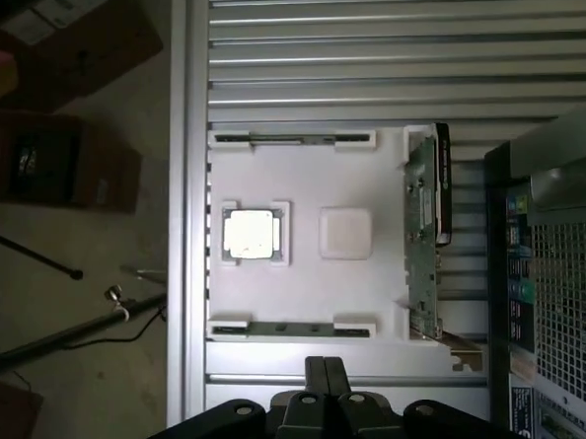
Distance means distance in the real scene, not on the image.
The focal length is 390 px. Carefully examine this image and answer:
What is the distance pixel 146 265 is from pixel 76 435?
23.61 inches

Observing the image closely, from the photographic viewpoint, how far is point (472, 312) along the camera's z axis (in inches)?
13.74

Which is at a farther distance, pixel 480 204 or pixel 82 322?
pixel 82 322

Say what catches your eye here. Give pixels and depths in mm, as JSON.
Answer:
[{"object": "ram", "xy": [292, 329], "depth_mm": 337}, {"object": "white tray", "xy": [305, 287], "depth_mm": 353}]

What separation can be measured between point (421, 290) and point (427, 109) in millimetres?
173

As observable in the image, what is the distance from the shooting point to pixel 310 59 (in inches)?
14.59

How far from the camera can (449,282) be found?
13.87 inches

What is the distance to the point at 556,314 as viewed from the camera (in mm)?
264

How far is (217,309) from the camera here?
1.178 ft

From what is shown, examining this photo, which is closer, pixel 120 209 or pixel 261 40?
pixel 261 40

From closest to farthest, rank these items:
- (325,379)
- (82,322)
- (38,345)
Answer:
(325,379) < (38,345) < (82,322)

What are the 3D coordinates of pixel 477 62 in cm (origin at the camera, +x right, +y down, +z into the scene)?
(17.2, -14.6, 35.9)

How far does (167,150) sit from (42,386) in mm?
874

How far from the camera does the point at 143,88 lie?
1283 mm

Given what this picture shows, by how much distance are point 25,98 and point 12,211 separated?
389 mm

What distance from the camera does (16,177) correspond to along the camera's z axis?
3.375 feet

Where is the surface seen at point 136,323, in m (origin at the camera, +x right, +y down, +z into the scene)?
(-0.501, 0.332, 1.238)

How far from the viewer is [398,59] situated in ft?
1.196
